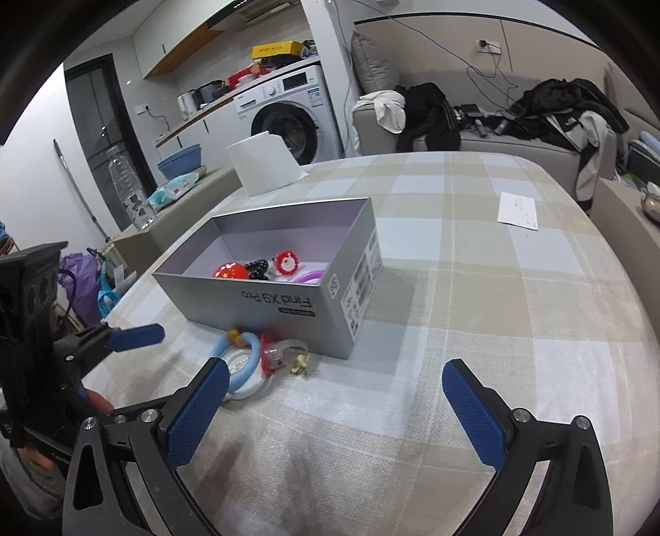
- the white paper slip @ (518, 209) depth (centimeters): 24
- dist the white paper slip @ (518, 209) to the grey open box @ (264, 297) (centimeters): 29
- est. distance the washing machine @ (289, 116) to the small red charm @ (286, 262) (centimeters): 133
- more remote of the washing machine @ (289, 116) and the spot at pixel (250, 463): washing machine @ (289, 116)
